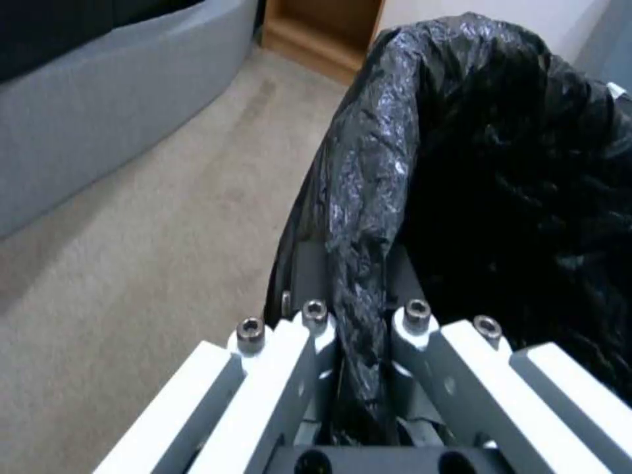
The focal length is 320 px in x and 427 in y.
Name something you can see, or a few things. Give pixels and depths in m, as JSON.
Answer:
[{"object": "bag", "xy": [493, 165], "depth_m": 0.192}]

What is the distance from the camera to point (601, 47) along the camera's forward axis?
3.960 ft

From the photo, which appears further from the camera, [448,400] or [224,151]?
[224,151]

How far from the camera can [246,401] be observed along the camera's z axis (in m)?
0.066

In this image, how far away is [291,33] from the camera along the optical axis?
1.186 metres

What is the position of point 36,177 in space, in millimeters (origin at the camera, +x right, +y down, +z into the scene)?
(-421, -67, 477)

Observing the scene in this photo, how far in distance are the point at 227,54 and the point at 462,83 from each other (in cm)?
83.9

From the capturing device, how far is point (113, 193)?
588 millimetres

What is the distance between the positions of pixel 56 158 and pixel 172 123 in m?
0.266

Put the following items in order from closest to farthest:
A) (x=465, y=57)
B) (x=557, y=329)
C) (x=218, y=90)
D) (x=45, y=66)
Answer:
1. (x=465, y=57)
2. (x=557, y=329)
3. (x=45, y=66)
4. (x=218, y=90)

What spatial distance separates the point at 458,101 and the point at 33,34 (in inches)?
20.16

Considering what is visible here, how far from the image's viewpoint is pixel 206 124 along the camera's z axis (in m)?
0.805

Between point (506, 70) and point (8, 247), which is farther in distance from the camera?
point (8, 247)

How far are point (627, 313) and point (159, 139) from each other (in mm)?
764

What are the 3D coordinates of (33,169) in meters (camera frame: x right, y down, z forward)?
(-0.418, -0.075, 0.468)

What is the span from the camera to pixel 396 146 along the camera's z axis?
0.112 metres

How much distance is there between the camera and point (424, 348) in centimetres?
8.3

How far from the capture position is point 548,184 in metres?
0.194
